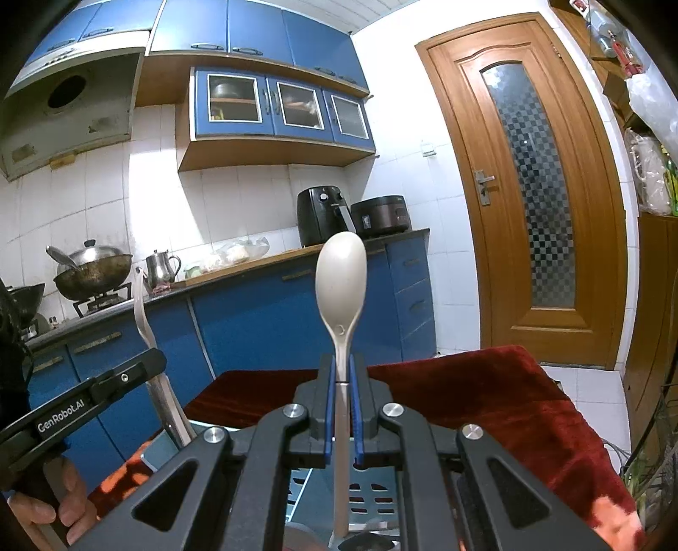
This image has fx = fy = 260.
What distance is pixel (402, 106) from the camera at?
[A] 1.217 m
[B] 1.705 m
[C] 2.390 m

A

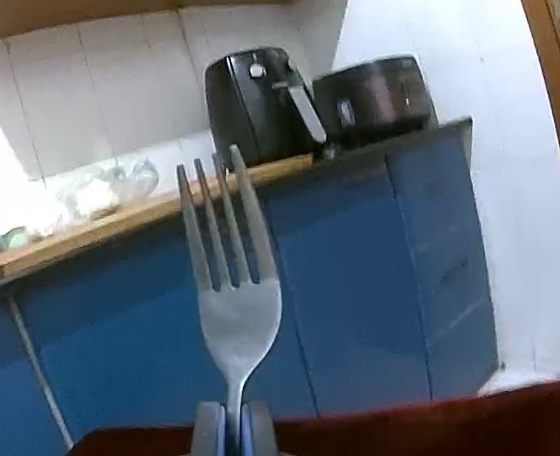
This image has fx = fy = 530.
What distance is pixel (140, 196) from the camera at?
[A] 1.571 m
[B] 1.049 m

B

